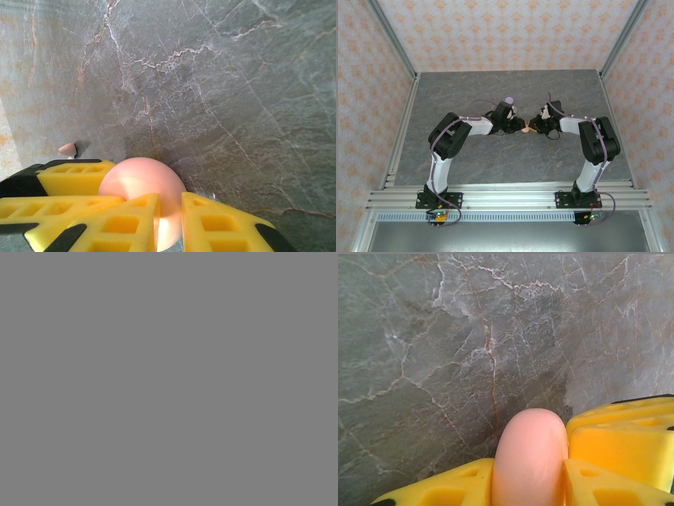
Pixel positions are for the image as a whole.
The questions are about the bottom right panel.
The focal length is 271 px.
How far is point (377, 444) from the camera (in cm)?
7.3
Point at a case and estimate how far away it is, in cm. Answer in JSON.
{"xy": [529, 440], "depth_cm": 8.2}
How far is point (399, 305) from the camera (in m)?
0.073
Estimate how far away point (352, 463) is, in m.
0.069
